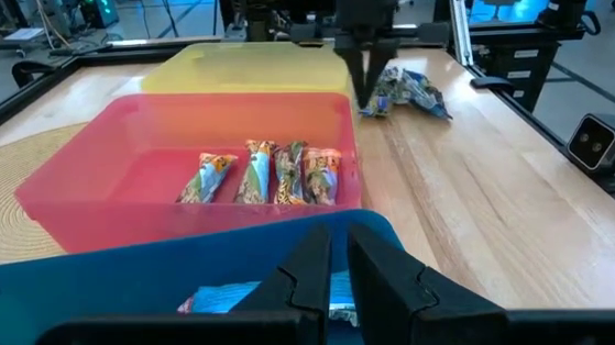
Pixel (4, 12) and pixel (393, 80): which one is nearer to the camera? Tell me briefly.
Of pixel (4, 12) and pixel (393, 80), nearest the camera position is pixel (393, 80).
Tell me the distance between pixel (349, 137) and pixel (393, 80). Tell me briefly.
distance from pixel (349, 137) to pixel (393, 80) is roughly 21.0 cm
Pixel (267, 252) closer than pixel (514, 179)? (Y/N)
Y
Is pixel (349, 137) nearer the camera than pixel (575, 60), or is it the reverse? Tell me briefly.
Depth-wise, of pixel (349, 137) and pixel (575, 60), the nearer is pixel (349, 137).
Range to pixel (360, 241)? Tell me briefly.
Measured from the camera, pixel (360, 241) is 9.1 cm away.
